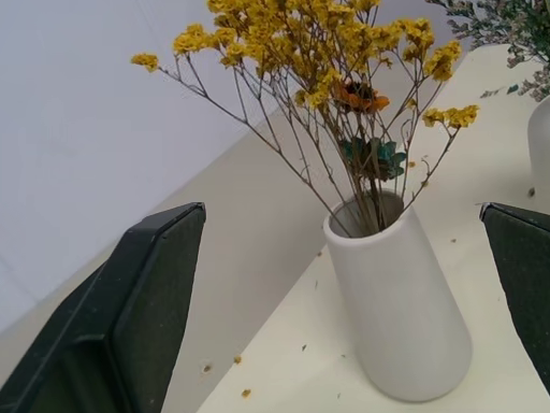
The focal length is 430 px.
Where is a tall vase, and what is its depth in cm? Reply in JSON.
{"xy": [414, 345], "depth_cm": 28.1}
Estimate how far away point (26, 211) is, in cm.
57.5
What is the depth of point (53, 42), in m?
0.59
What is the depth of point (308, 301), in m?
0.39
